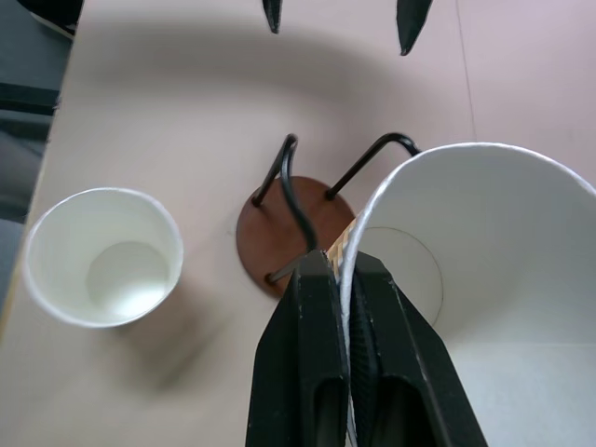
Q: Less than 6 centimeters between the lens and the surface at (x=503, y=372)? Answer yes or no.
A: No.
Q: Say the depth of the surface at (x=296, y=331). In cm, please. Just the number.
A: 6
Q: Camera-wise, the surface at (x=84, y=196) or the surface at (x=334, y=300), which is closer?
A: surface at (x=334, y=300)
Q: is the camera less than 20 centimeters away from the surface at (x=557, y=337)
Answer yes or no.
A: Yes.
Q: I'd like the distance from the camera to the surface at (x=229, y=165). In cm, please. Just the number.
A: 31
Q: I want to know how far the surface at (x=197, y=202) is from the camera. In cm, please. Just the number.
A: 29
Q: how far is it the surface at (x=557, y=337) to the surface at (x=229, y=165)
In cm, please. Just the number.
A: 25
